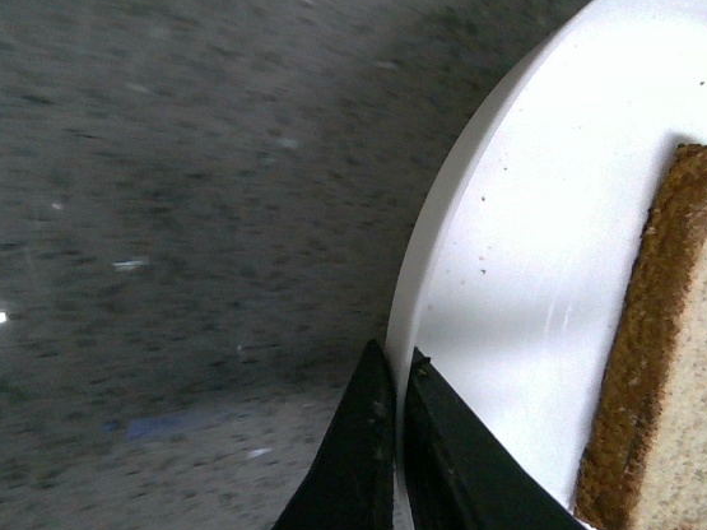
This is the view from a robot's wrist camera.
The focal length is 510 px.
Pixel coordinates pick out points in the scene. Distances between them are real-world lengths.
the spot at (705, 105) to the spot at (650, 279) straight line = 5.3 cm.
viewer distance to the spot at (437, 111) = 13.8 cm.
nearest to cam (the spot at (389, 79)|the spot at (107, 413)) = The spot at (107, 413).
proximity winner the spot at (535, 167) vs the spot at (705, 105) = The spot at (535, 167).
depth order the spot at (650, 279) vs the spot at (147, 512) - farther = The spot at (650, 279).
